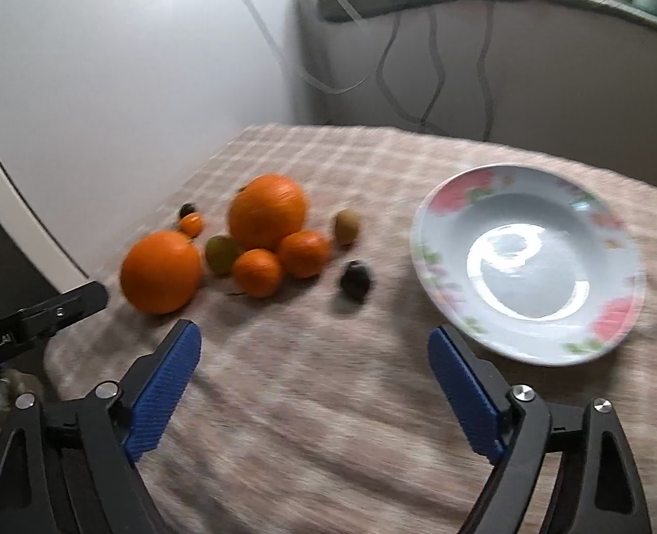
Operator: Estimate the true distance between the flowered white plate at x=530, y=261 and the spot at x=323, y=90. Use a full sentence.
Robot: From the flowered white plate at x=530, y=261 to the spot at x=323, y=90 it is 24.6 inches.
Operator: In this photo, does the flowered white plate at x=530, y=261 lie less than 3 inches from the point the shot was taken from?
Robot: nope
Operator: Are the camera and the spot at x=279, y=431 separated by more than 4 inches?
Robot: yep
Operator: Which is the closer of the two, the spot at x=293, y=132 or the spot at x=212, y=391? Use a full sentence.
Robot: Checking the spot at x=293, y=132 against the spot at x=212, y=391, the one with less depth is the spot at x=212, y=391.
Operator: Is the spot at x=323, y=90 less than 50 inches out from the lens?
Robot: yep
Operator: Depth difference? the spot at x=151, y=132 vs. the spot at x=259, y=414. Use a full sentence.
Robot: From the camera, the spot at x=151, y=132 is more distant than the spot at x=259, y=414 by 7.2 inches.
